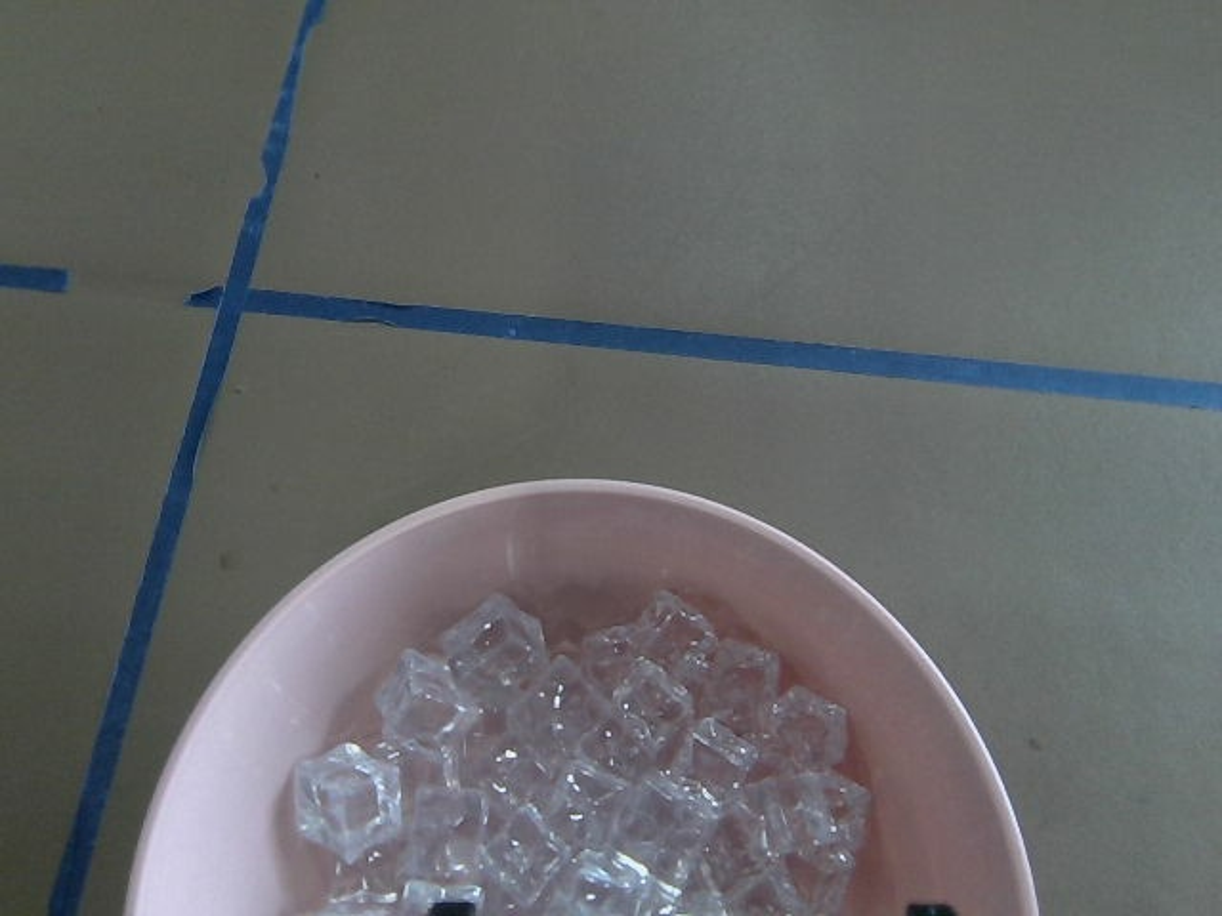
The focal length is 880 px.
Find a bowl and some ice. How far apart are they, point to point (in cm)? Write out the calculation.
Bowl: at (575, 548), depth ≈ 24.5 cm
Ice: at (346, 791), depth ≈ 25.4 cm
Difference in the image plane ≈ 9.7 cm
Depth difference = 25.4 − 24.5 = 0.9 cm
Straight-line distance = √(difference in the image plane² + depth difference²) = √(9.7² + 0.9²) = 9.7 cm
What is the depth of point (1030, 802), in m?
0.282
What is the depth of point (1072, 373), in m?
0.317
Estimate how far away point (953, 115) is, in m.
0.348
